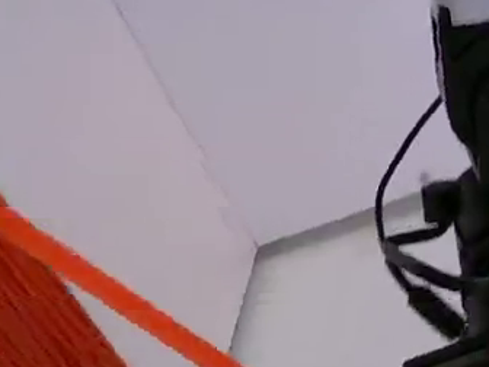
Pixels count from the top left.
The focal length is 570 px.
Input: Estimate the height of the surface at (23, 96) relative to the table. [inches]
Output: 0.0
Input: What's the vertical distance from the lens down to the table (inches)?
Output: 14.4
